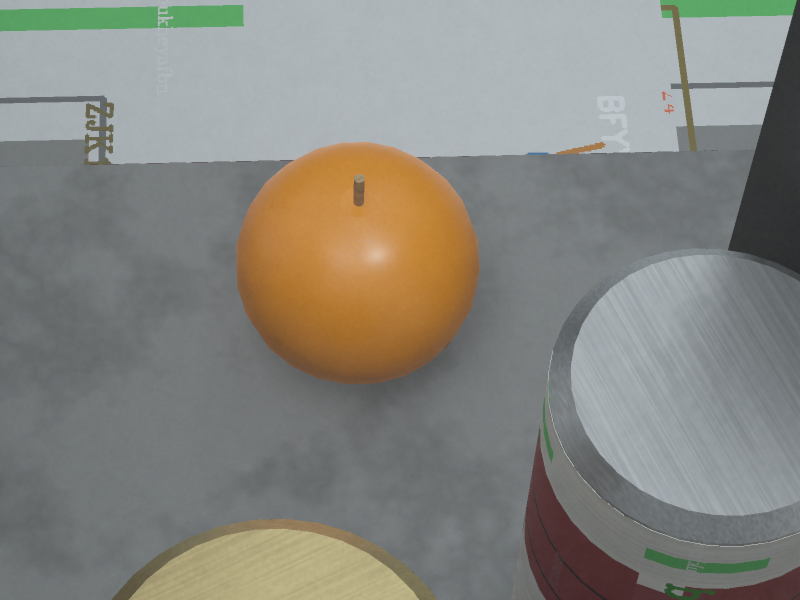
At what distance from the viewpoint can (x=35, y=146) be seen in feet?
2.047

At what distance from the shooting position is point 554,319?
0.601 meters

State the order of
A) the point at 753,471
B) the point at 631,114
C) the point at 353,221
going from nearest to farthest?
the point at 753,471 → the point at 353,221 → the point at 631,114

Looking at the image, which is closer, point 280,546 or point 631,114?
point 280,546

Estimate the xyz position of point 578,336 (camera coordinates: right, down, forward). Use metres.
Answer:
(0.035, 0.007, 0.457)

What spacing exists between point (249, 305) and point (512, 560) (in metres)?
0.089

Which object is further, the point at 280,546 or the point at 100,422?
the point at 100,422

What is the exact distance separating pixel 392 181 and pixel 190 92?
0.100 meters

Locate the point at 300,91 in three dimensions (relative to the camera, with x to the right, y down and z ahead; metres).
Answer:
(-0.027, -0.057, 0.635)

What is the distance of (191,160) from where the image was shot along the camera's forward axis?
623 millimetres

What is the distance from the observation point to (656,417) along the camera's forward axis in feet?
1.471

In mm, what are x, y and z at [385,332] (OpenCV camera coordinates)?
(-3, 8, 551)

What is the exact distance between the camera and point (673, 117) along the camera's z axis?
63.4cm

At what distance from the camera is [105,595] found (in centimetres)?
55.8

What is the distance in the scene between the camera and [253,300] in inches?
22.11

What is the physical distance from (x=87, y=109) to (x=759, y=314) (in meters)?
0.237

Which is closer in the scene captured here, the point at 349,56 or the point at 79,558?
the point at 79,558

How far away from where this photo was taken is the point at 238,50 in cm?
64.2

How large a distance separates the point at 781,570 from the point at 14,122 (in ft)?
0.878

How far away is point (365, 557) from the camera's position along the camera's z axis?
1.459 feet

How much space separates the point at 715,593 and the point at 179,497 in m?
0.162

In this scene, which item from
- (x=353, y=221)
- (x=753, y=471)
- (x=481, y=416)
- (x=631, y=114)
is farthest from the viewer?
(x=631, y=114)

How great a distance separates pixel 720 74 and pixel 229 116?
13.6 cm
